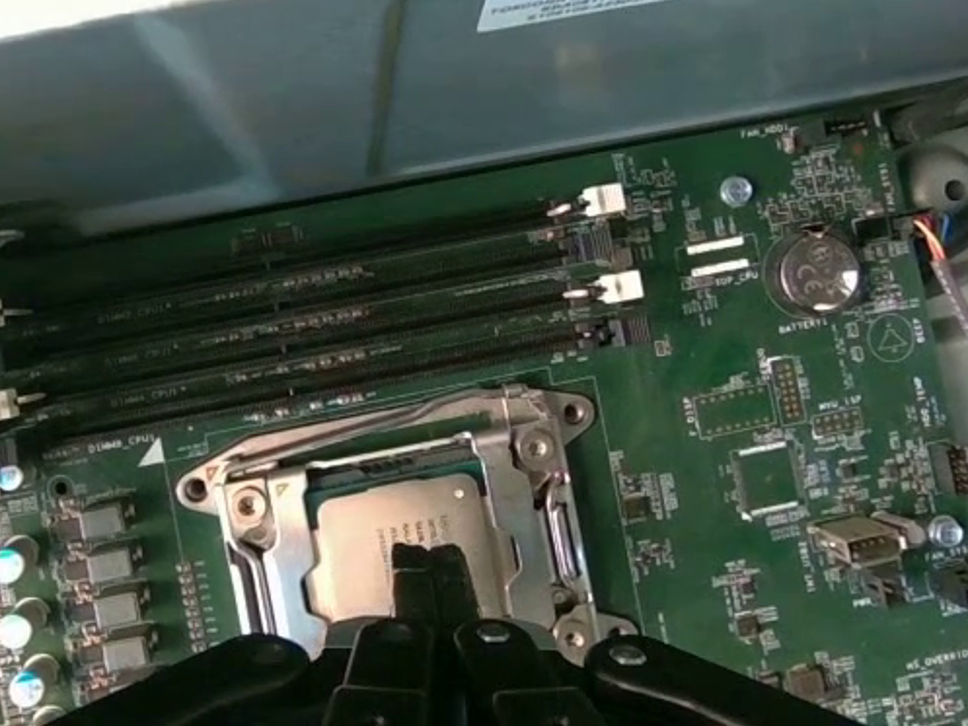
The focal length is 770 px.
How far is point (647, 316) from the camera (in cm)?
19.3
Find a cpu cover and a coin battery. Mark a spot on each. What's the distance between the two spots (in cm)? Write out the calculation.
Cpu cover: at (365, 536), depth ≈ 17.9 cm
Coin battery: at (826, 269), depth ≈ 18.9 cm
Offset across the image ≈ 13.0 cm
Depth offset = 18.9 − 17.9 = 1.0 cm
Total distance = √(offset across the image² + depth offset²) = √(13.0² + 1.0²) = 13.0 cm
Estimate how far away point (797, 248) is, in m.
0.189
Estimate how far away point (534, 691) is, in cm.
9.5
